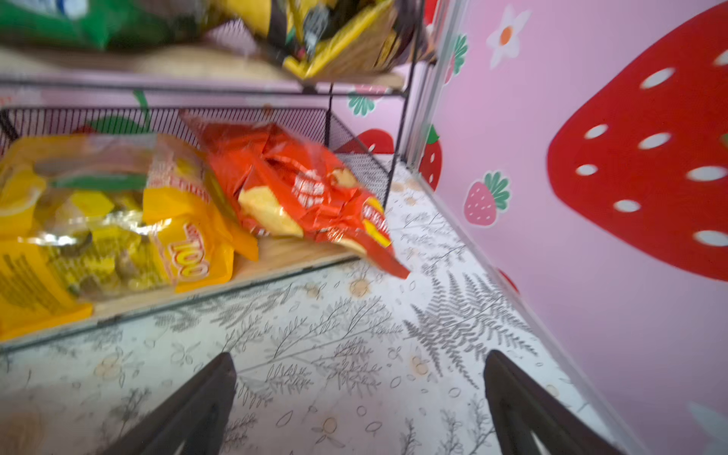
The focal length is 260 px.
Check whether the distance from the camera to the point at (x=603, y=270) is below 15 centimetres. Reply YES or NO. NO
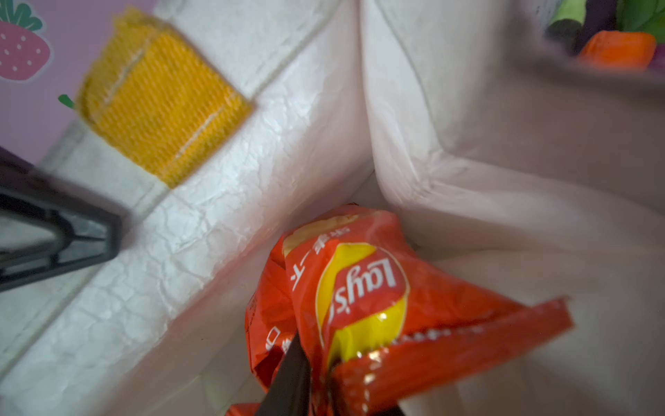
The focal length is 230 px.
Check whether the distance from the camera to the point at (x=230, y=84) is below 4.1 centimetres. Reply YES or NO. NO
